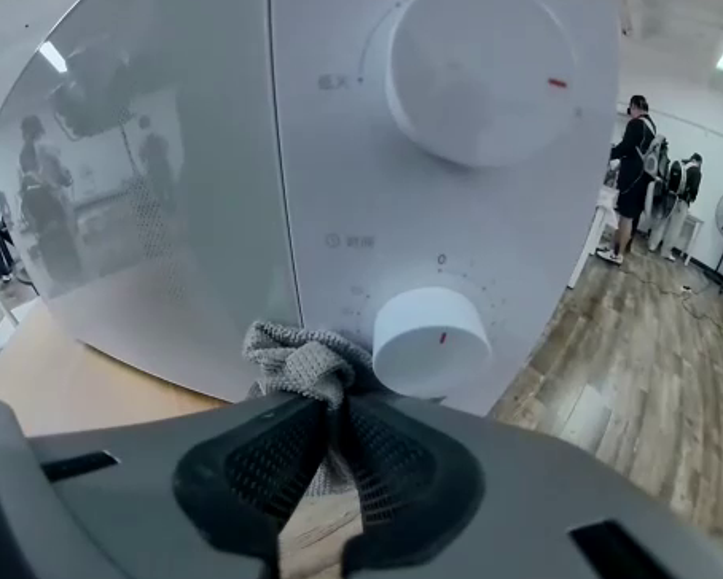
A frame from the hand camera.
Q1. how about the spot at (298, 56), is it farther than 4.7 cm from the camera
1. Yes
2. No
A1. 1

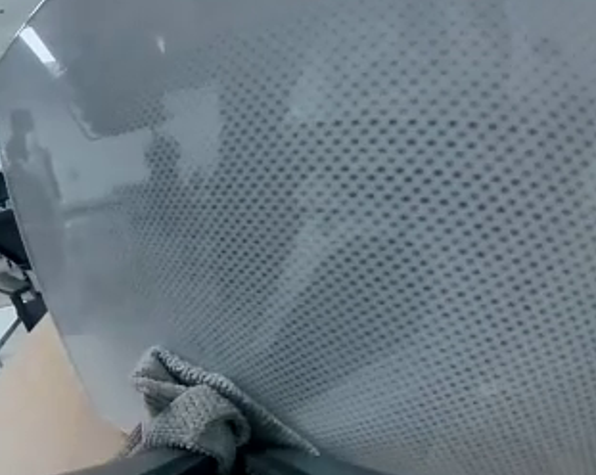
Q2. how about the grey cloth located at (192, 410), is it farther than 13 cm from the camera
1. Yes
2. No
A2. 2

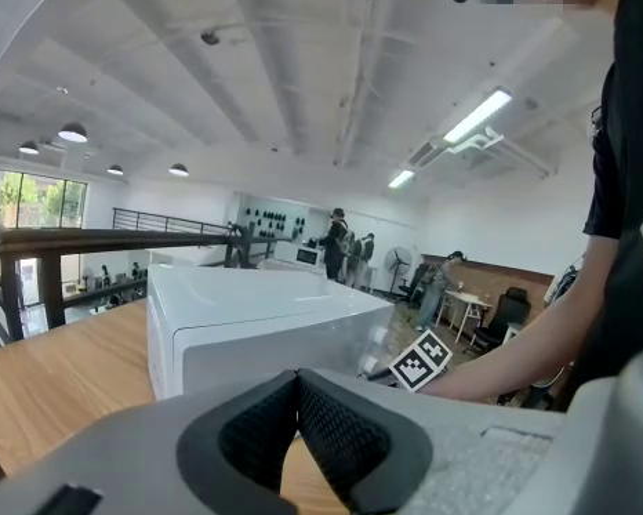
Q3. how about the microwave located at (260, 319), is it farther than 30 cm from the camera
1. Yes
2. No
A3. 2

